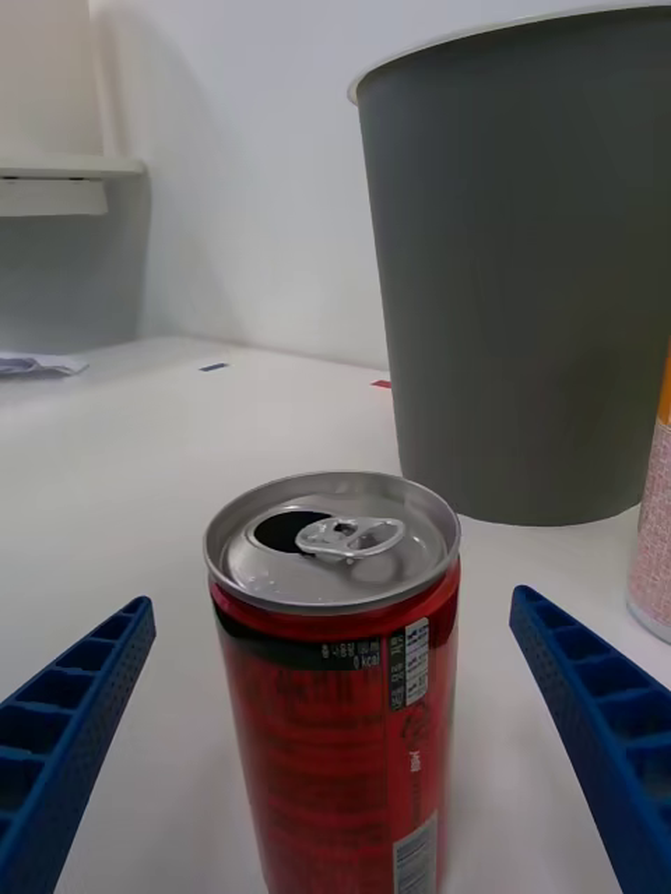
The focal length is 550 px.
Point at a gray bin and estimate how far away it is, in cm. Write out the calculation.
Position in the image: (524, 281)
Opposite edges: (508, 21), (508, 524)
Apparent size = 524 - 21 = 503 px
True size ≈ 22.7 cm
Distance from the camera = focal length * true size / apparent size = 550 * 22.7 / 503 = 24.8 cm
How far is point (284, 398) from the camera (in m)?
0.54
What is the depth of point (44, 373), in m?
0.71
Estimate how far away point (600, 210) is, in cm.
22.5
